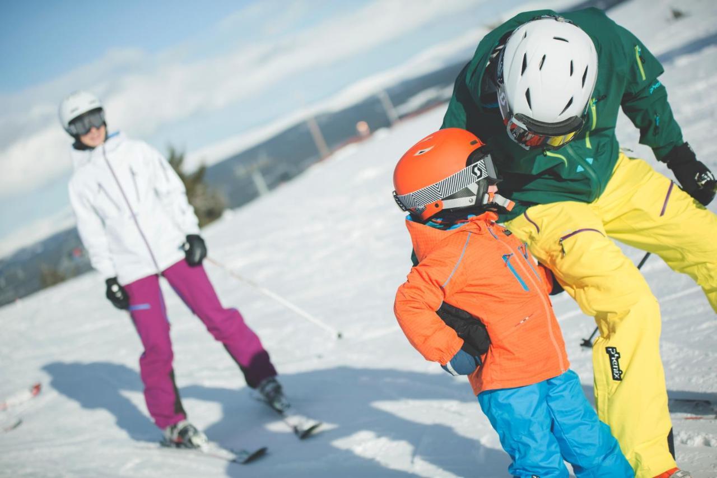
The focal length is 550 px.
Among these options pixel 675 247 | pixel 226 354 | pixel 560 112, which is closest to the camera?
pixel 560 112

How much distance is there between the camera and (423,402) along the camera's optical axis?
12.8ft

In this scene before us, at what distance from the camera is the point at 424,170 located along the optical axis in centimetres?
231

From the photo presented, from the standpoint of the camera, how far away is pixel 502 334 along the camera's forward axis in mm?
2266

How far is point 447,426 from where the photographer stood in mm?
3479

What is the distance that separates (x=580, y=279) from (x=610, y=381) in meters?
0.46

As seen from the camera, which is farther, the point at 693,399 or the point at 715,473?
the point at 693,399

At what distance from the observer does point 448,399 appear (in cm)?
380

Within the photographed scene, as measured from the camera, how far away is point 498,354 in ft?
7.41

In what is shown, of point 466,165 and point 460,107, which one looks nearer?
point 466,165

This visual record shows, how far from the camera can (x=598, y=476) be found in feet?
7.47

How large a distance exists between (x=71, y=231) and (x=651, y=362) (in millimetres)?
19915

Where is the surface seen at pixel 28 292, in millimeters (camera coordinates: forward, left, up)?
(27531, 16627, -2679)

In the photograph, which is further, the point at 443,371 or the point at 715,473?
the point at 443,371

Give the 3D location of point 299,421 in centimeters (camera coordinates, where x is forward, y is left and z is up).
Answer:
(411, 44, -137)

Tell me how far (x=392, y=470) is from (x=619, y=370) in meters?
1.49

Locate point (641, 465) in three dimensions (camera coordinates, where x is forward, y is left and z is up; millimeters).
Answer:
(2260, -1168, -935)

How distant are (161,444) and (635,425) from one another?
143 inches

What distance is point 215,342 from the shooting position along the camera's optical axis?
6.81 m

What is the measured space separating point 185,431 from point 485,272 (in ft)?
9.87

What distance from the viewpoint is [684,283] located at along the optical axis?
4.07 meters

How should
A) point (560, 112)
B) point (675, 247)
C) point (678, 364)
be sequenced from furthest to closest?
1. point (678, 364)
2. point (675, 247)
3. point (560, 112)

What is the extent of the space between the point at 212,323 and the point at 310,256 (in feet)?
15.0
